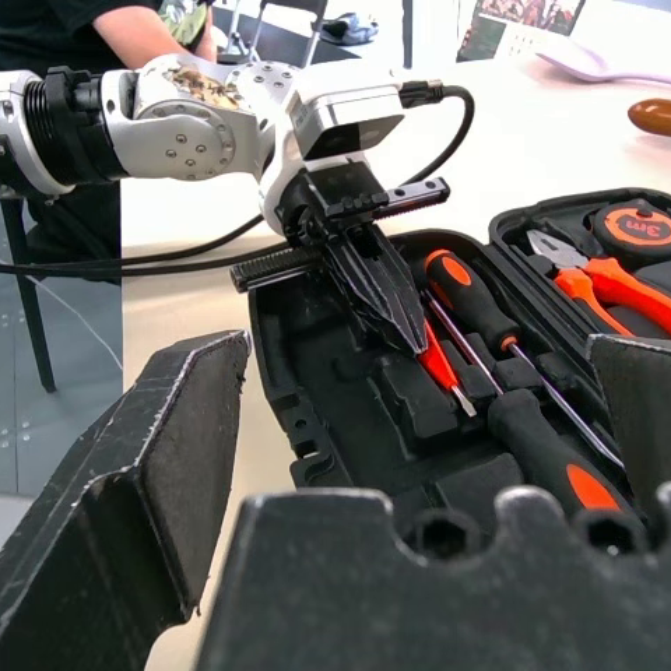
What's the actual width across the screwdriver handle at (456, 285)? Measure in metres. Approx. 0.024 metres.
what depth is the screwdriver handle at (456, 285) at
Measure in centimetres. Approx. 30.4 centimetres.
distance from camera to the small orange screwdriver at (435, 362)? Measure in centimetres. Approx. 26.2 centimetres.
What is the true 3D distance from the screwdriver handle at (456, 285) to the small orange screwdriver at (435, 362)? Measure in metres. Approx. 0.059 metres.
